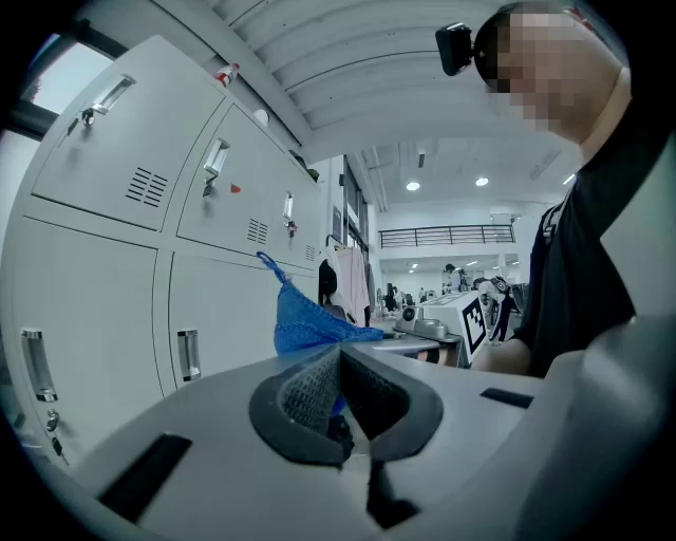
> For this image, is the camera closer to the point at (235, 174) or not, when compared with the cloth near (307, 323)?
Nope
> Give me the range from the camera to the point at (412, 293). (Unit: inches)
216.5 in
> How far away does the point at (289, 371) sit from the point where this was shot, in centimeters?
7.0 cm
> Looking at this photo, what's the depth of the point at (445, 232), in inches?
198.0 in
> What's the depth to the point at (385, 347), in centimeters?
12.4 cm
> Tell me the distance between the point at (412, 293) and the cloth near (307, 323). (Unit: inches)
239.5 in
